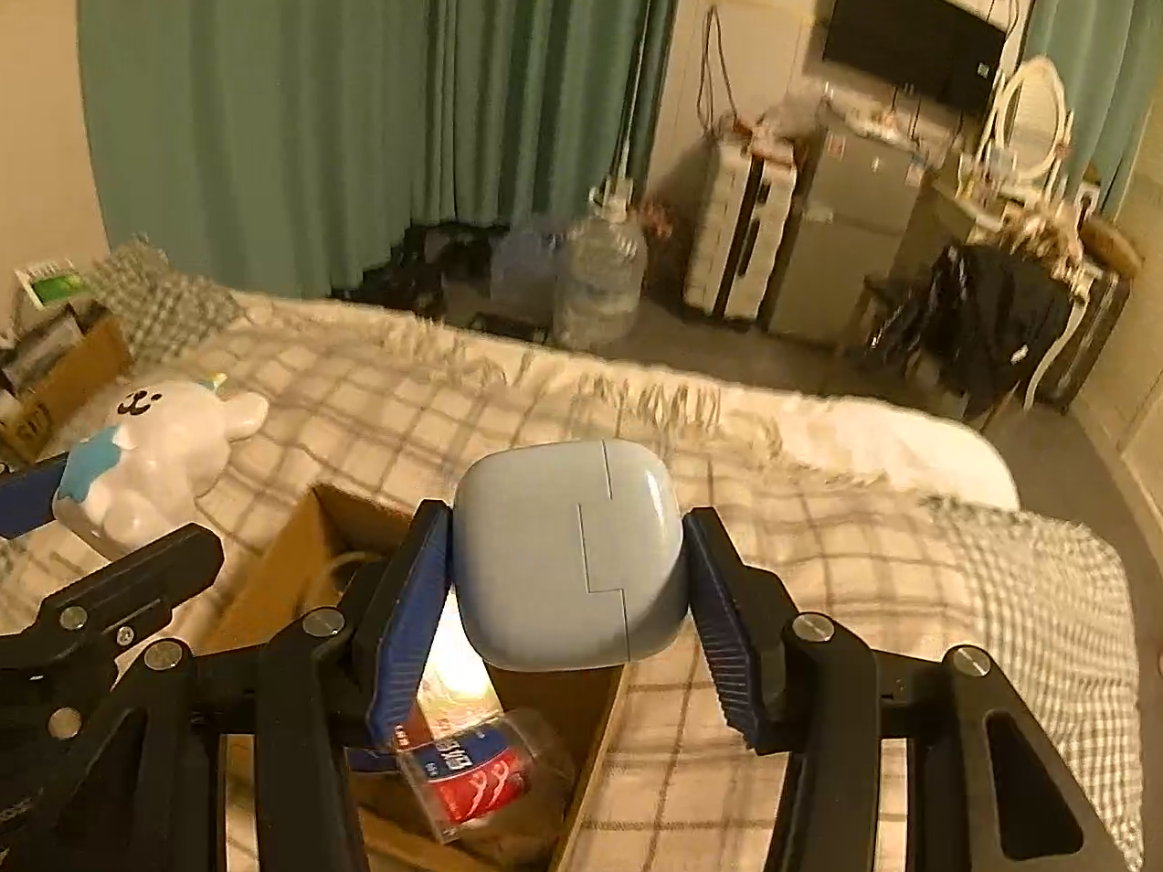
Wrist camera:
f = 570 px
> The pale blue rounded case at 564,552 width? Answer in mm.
About 46 mm.
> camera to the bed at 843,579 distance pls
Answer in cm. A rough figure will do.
About 36 cm.
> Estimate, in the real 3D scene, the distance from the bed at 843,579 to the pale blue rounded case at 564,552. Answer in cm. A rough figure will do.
About 35 cm.
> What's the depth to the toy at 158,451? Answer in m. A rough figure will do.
About 0.12 m.
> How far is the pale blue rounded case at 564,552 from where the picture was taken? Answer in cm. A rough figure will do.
About 10 cm.
